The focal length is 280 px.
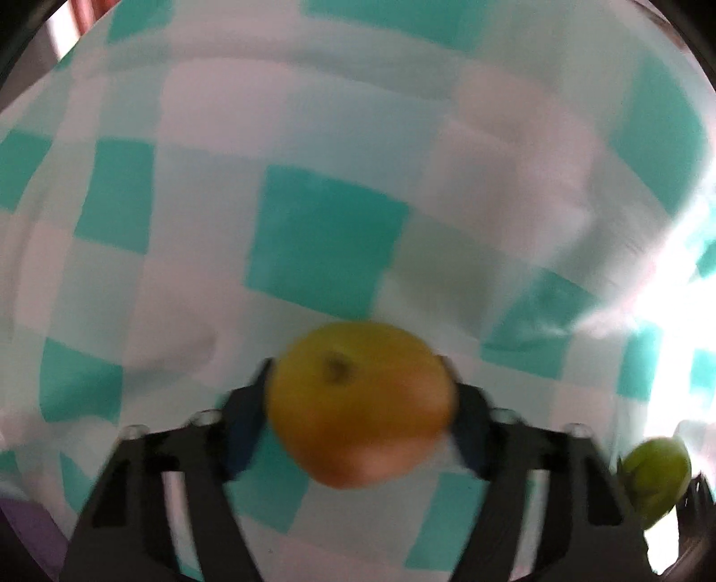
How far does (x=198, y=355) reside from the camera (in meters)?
0.110

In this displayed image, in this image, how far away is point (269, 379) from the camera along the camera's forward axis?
9.5cm

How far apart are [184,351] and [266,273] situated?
5.5cm

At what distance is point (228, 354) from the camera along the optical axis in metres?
0.114

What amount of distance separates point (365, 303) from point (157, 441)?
91 millimetres

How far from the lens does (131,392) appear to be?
91mm

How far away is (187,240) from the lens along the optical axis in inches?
3.85

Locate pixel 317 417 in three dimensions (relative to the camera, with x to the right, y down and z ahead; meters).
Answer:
(-0.012, 0.036, 0.075)

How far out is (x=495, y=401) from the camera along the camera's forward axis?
12.2cm

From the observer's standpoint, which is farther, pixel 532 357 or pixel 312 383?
pixel 532 357

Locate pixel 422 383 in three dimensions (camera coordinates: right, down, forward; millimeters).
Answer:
(21, 28, 83)

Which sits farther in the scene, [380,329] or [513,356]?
[513,356]

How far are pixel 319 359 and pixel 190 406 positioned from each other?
0.079m

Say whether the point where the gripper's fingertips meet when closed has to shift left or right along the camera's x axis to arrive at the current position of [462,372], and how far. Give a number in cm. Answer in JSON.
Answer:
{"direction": "right", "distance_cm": 5.1}

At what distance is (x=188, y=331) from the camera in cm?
10.8

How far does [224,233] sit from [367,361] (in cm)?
7.4

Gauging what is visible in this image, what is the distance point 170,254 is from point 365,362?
0.092 meters

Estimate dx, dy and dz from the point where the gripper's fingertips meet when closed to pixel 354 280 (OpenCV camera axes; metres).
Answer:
(-0.001, -0.040, -0.024)

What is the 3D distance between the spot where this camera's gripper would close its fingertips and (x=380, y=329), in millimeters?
41

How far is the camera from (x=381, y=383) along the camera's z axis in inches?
3.11

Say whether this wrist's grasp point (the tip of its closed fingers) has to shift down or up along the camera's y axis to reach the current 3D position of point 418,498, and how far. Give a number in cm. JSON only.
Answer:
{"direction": "down", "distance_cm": 6.5}

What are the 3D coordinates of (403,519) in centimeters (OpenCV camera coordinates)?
(2.2, 11.0, 10.1)

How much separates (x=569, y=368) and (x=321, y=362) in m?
0.139

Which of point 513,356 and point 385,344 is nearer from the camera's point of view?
point 385,344

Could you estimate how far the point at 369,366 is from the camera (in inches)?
3.23
